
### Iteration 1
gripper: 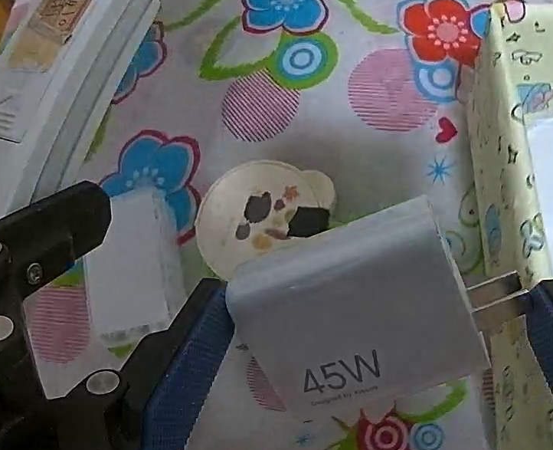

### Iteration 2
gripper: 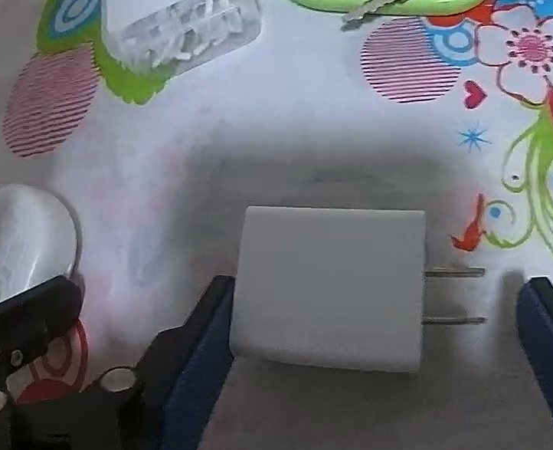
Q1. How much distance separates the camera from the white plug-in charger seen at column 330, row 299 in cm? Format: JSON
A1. {"estimate_cm": 11.0}

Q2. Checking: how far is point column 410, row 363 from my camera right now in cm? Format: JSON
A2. {"estimate_cm": 10.1}

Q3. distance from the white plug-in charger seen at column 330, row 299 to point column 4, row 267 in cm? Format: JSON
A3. {"estimate_cm": 11.2}

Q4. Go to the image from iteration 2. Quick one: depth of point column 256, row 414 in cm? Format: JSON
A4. {"estimate_cm": 13.1}

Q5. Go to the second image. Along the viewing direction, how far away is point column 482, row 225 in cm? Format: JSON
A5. {"estimate_cm": 12.9}

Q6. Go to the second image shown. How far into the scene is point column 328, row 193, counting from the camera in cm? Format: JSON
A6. {"estimate_cm": 14.4}

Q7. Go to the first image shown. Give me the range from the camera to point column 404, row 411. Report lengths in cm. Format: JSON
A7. {"estimate_cm": 22.8}

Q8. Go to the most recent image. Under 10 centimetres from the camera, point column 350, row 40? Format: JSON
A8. {"estimate": false}

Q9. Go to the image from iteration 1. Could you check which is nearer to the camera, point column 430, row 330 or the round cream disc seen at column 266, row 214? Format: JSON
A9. {"estimate": "point column 430, row 330"}

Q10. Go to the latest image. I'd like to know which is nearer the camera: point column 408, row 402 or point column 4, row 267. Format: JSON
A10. {"estimate": "point column 408, row 402"}

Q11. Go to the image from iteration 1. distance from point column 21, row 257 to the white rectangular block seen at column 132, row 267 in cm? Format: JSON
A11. {"estimate_cm": 16.6}

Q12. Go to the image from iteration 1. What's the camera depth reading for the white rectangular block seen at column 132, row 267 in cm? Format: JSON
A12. {"estimate_cm": 26.1}

